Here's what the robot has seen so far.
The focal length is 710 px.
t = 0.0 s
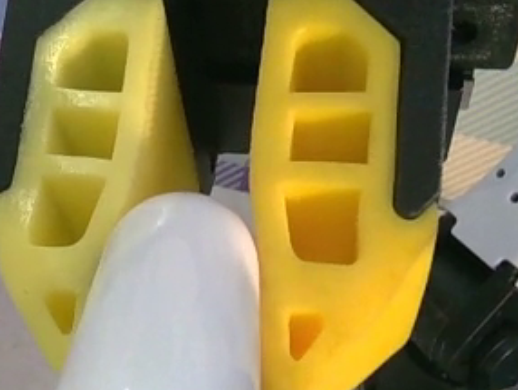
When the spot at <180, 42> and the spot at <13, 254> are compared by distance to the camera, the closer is the spot at <13, 254>.
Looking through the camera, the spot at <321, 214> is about 10 cm away.
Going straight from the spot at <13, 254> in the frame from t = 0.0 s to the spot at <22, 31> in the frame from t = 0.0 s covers 4 cm.
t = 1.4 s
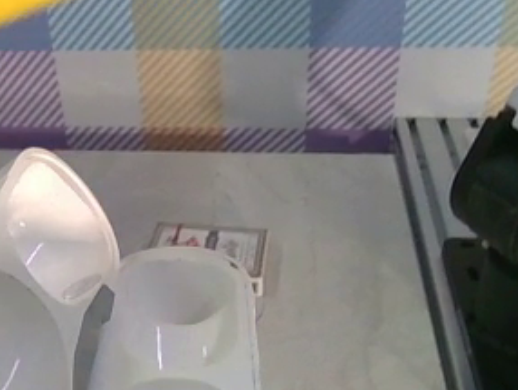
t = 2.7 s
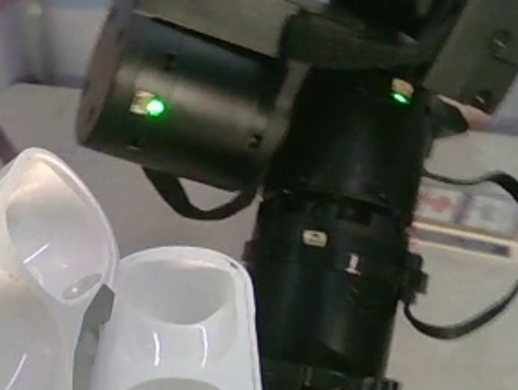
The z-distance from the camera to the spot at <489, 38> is 22 cm.
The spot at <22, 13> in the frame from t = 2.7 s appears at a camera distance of 88 cm.
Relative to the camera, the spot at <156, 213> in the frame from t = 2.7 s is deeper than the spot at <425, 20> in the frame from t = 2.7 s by 35 cm.
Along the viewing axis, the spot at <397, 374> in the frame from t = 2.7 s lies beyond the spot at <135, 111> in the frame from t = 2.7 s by 19 cm.
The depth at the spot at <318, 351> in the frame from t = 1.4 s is 48 cm.
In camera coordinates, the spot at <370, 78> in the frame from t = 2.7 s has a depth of 25 cm.
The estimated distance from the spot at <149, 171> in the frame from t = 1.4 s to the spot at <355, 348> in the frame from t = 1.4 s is 28 cm.
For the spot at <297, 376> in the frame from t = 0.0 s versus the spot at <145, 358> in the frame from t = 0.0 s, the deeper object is the spot at <297, 376> in the frame from t = 0.0 s.
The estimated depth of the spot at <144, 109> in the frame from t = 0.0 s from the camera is 10 cm.
